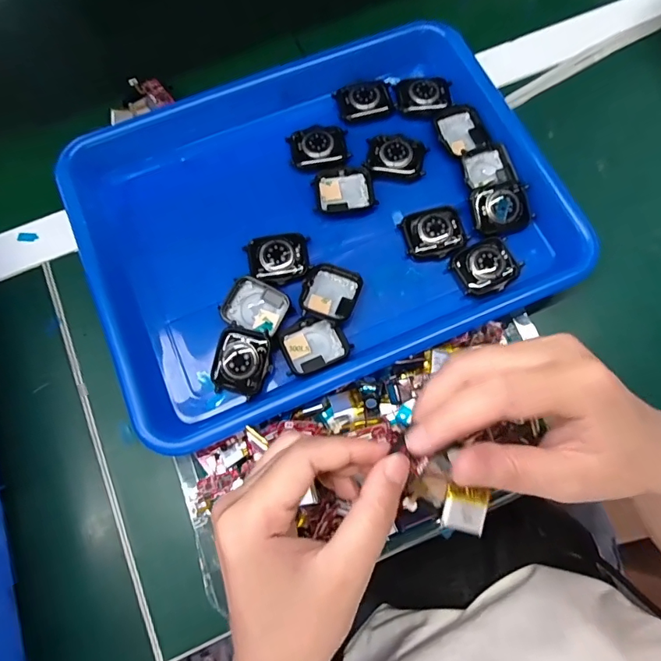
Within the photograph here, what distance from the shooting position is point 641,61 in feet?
1.308

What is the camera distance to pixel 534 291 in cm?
31.4

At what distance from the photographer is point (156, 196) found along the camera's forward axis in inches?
13.84

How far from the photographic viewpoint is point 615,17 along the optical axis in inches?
15.57

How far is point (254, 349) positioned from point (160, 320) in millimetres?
79

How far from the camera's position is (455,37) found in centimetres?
36.1

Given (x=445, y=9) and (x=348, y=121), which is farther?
(x=445, y=9)

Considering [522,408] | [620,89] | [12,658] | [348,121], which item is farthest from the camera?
[620,89]

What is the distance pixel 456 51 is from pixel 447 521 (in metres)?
0.349

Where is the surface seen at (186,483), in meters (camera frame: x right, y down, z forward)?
(-0.093, 0.099, 0.294)

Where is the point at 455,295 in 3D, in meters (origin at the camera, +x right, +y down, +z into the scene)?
(0.090, -0.025, 0.326)

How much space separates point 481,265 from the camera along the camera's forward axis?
0.318 meters

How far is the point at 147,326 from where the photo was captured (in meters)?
0.317

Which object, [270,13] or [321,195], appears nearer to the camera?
[321,195]

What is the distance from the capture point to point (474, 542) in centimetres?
37.3

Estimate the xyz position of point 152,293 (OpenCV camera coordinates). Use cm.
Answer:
(-12.8, -2.7, 32.6)

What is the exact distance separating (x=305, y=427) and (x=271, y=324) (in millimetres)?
76

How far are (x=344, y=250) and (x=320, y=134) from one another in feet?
0.314

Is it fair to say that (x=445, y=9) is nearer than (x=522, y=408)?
No

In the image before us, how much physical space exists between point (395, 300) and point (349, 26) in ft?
3.223

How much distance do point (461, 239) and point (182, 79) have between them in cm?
91.4

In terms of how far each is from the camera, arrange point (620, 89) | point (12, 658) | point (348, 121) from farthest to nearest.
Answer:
point (620, 89) > point (348, 121) > point (12, 658)

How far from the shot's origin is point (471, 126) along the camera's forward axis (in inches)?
14.23
